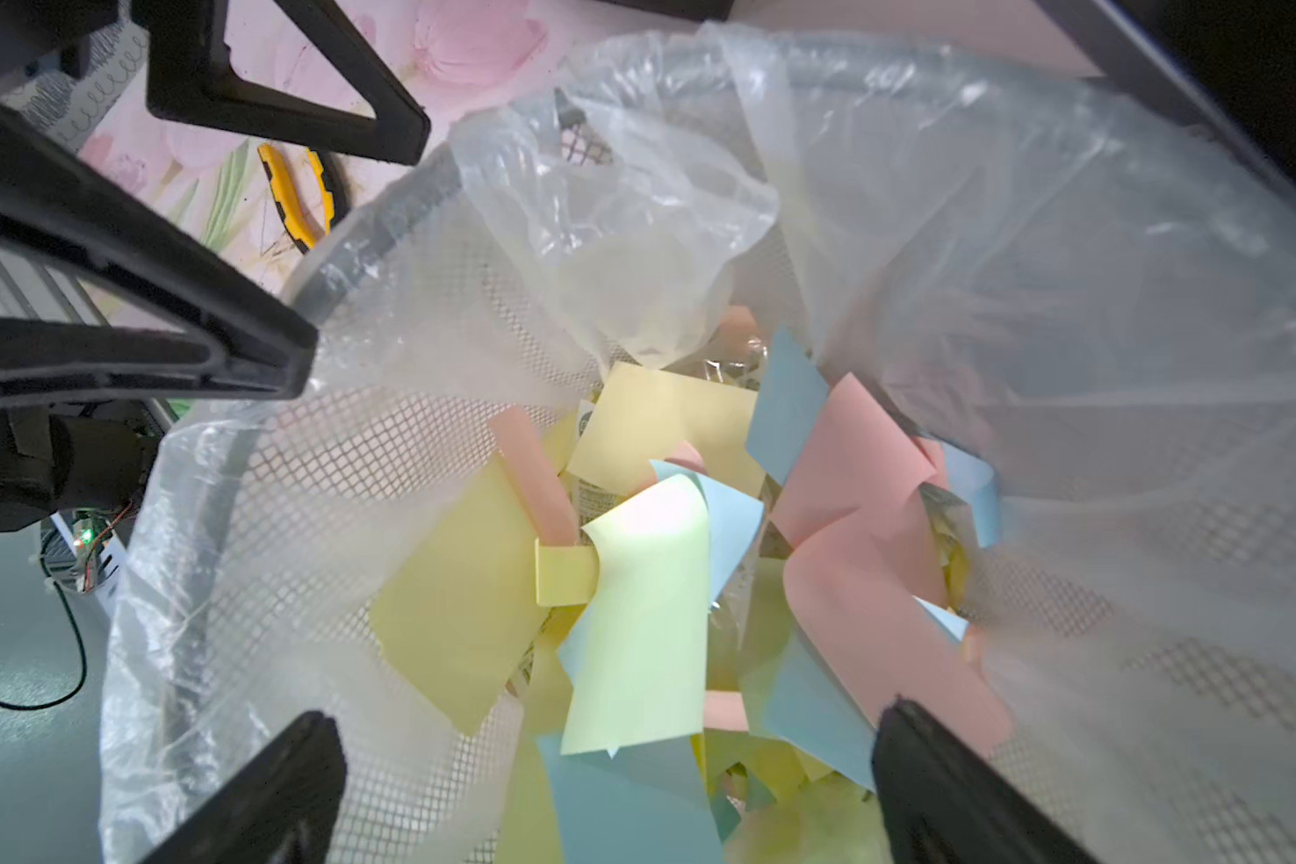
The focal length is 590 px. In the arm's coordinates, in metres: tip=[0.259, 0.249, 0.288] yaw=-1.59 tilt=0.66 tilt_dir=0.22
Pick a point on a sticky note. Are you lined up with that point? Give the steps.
Sticky note: at (636, 819)
Spot straight below the gripper: (654, 639)
Offset right in the picture: about -0.006 m
Offset up in the picture: about -0.046 m
Picture right, in the arm's axes = (cos(yaw), sin(yaw)) = (cos(-1.59), sin(-1.59)) = (-0.019, -1.000)
Picture up, in the arm's axes = (-sin(yaw), cos(yaw)) = (1.000, -0.019)
Move = offset right * picture right + offset up * picture up = -0.006 * (-0.019, -1.000) + (-0.046) * (1.000, -0.019) = (-0.046, 0.007) m
Target = tip + move = (0.259, 0.249) + (-0.046, 0.007) = (0.213, 0.256) m
Length of the move = sqrt((-0.046)^2 + 0.007^2) = 0.047 m
Lined up (within 0.02 m)? 0.047 >= 0.02, so no
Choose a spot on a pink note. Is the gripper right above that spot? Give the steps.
Pink note: at (887, 651)
Spot straight below the gripper: (654, 639)
Offset right in the picture: about 0.071 m
Offset up in the picture: about -0.009 m
Picture right, in the arm's axes = (cos(yaw), sin(yaw)) = (cos(-1.59), sin(-1.59)) = (-0.019, -1.000)
Picture up, in the arm's axes = (-sin(yaw), cos(yaw)) = (1.000, -0.019)
Move = offset right * picture right + offset up * picture up = 0.071 * (-0.019, -1.000) + (-0.009) * (1.000, -0.019) = (-0.010, -0.071) m
Target = tip + move = (0.259, 0.249) + (-0.010, -0.071) = (0.249, 0.178) m
Length of the move = sqrt((-0.010)^2 + (-0.071)^2) = 0.072 m
Lined up (within 0.02 m)? 0.072 >= 0.02, so no
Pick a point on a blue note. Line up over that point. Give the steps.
Blue note: at (794, 395)
Spot straight below the gripper: (654, 639)
Offset right in the picture: about 0.048 m
Offset up in the picture: about 0.073 m
Picture right, in the arm's axes = (cos(yaw), sin(yaw)) = (cos(-1.59), sin(-1.59)) = (-0.019, -1.000)
Picture up, in the arm's axes = (-sin(yaw), cos(yaw)) = (1.000, -0.019)
Move = offset right * picture right + offset up * picture up = 0.048 * (-0.019, -1.000) + 0.073 * (1.000, -0.019) = (0.072, -0.049) m
Target = tip + move = (0.259, 0.249) + (0.072, -0.049) = (0.331, 0.200) m
Length of the move = sqrt(0.072^2 + (-0.049)^2) = 0.087 m
Lined up before moving (within 0.02 m)? 0.087 >= 0.02, so no
